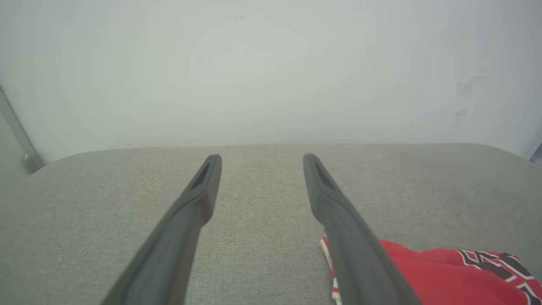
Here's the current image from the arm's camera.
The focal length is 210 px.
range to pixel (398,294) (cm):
4.8
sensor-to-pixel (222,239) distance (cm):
24.3
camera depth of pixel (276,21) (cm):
51.8
